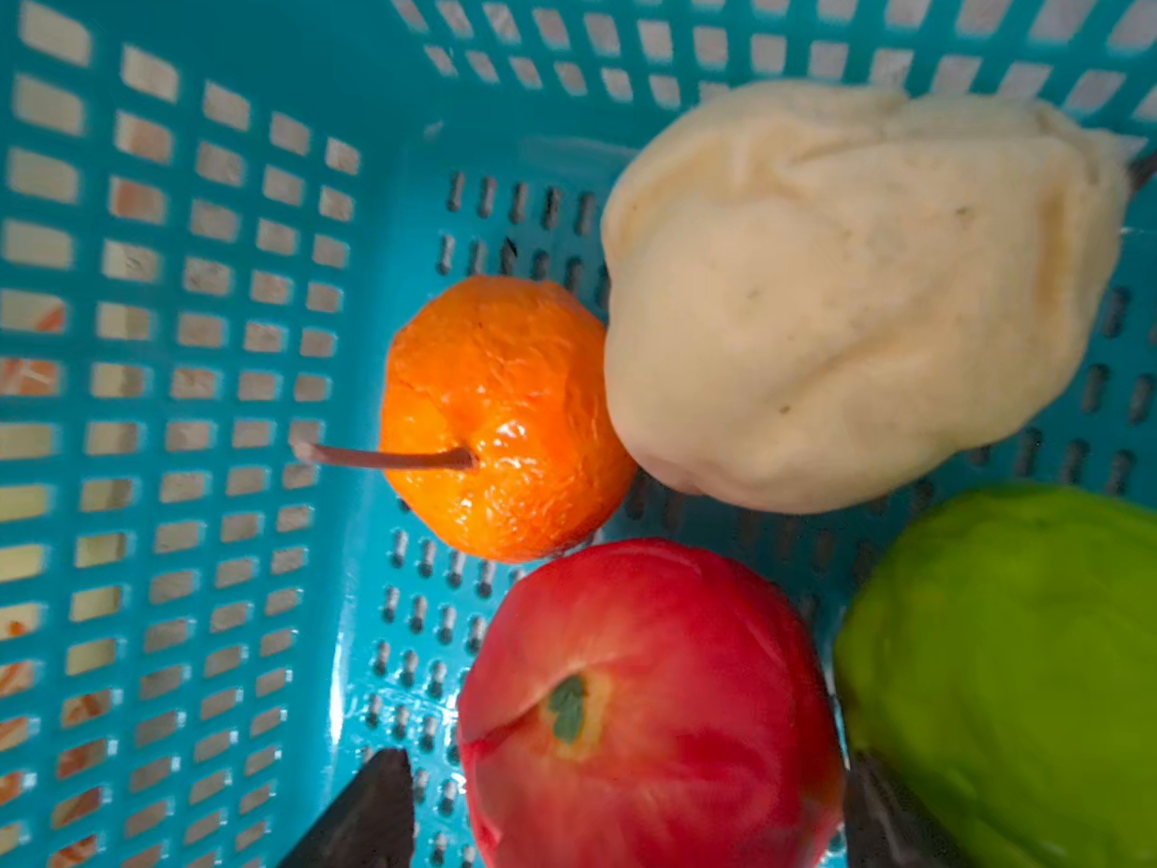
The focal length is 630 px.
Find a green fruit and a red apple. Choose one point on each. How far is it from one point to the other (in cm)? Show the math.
Green fruit: at (1127, 718), depth ≈ 7.3 cm
Red apple: at (640, 748), depth ≈ 9.0 cm
Gap in the image plane ≈ 5.8 cm
Depth gap = 9.0 - 7.3 = 1.7 cm
Straight-line distance = sqrt(gap in the image plane^2 + depth gap^2) = sqrt(5.8^2 + 1.7^2) = 6.0 cm
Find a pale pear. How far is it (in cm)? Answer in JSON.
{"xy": [834, 289], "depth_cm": 8.1}
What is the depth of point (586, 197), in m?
0.155
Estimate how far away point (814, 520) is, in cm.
14.5
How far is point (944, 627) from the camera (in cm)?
9.0
